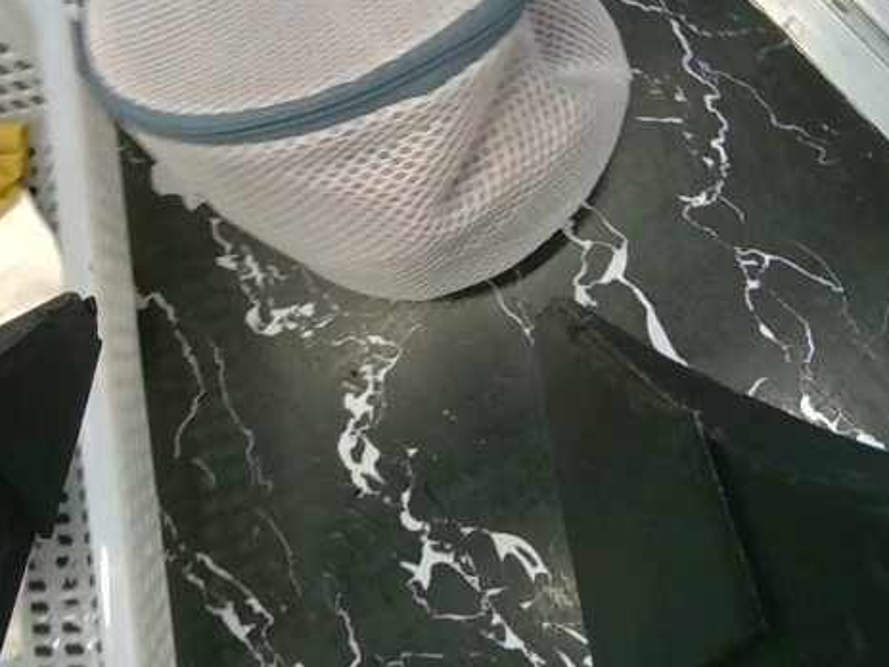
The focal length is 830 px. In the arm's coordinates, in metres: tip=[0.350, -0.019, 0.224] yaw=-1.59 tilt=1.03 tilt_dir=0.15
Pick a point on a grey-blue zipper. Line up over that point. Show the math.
Grey-blue zipper: at (432, 64)
Spot straight below the gripper: (456, 323)
Gap right in the picture ≈ 0.013 m, ignoring height (the point only appears left of the landing spot because of the viewpoint)
Gap up in the picture ≈ 0.067 m
Picture right, in the arm's axes = (cos(yaw), sin(yaw)) = (cos(-1.59), sin(-1.59)) = (-0.019, -1.000)
Picture up, in the arm's axes = (-sin(yaw), cos(yaw)) = (1.000, -0.019)
Move = gap right × picture right + gap up × picture up = 0.013 × (-0.019, -1.000) + 0.067 × (1.000, -0.019) = (0.067, -0.014) m
New position = tip + move = (0.350, -0.019) + (0.067, -0.014) = (0.417, -0.033) m
Distance to move = √(0.067² + (-0.014)²) = 0.068 m
Lined up already (within 0.02 m)? 0.068 ≥ 0.02, so no
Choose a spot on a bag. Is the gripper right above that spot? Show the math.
Bag: at (353, 56)
Spot straight below the gripper: (456, 323)
Gap right in the picture ≈ -0.010 m
Gap up in the picture ≈ 0.073 m
Picture right, in the arm's axes = (cos(yaw), sin(yaw)) = (cos(-1.59), sin(-1.59)) = (-0.019, -1.000)
Picture up, in the arm's axes = (-sin(yaw), cos(yaw)) = (1.000, -0.019)
Move = gap right × picture right + gap up × picture up = -0.010 × (-0.019, -1.000) + 0.073 × (1.000, -0.019) = (0.073, 0.009) m
New position = tip + move = (0.350, -0.019) + (0.073, 0.009) = (0.423, -0.010) m
Distance to move = √(0.073² + 0.009²) = 0.074 m
Lined up (within 0.02 m)? 0.074 ≥ 0.02, so no
